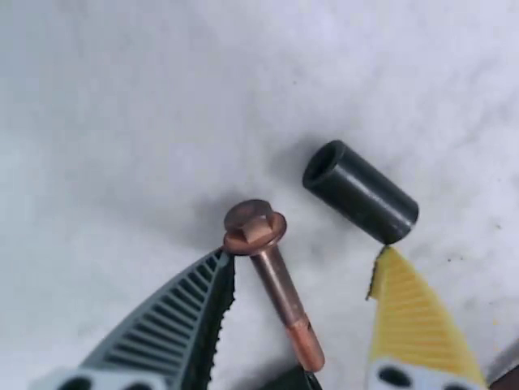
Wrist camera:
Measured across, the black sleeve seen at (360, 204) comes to 1.8 cm.
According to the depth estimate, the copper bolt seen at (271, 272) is 11.9 cm from the camera.
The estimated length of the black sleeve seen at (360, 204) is 4.0 cm.
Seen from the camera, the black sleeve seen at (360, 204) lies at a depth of 11.5 cm.
